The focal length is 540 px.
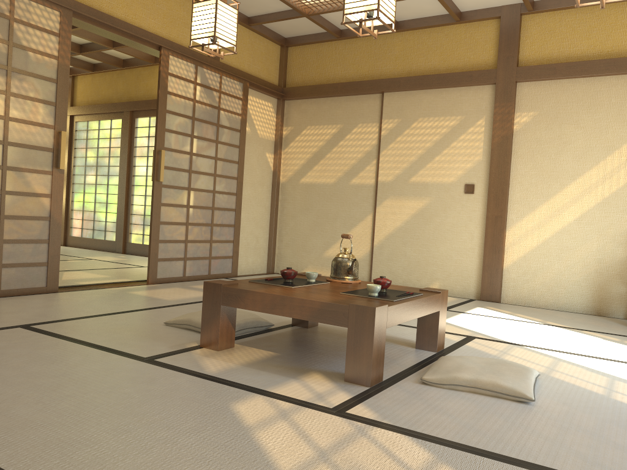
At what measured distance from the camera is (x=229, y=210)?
6124 mm

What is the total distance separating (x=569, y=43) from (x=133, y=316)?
465 centimetres

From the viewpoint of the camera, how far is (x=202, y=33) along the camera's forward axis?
358cm

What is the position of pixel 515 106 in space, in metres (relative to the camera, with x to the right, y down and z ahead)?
(2.03, -1.30, 5.47)

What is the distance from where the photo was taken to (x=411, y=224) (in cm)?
604

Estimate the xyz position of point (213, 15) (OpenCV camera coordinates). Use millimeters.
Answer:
(-651, -1428, 3532)

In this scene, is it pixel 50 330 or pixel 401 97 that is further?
pixel 401 97

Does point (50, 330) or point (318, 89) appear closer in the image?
point (50, 330)

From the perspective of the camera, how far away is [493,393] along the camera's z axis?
2.33 meters

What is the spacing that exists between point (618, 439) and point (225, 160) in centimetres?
483

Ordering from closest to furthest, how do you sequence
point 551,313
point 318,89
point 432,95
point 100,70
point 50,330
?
1. point 50,330
2. point 551,313
3. point 432,95
4. point 318,89
5. point 100,70

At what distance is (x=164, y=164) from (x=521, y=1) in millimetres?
3855

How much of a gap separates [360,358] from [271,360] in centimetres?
53

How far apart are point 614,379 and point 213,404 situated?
6.70ft

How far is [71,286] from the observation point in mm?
4755

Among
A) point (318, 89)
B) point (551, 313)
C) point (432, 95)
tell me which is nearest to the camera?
point (551, 313)

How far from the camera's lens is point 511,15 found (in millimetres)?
5424

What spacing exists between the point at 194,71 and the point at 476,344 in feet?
12.7

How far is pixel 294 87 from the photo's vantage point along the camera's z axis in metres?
6.79

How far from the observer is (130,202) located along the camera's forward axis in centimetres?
845

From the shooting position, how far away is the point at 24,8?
4.02 metres

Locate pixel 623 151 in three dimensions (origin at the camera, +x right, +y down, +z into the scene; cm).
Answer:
(284, -76, 497)

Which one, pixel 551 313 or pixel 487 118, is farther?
pixel 487 118
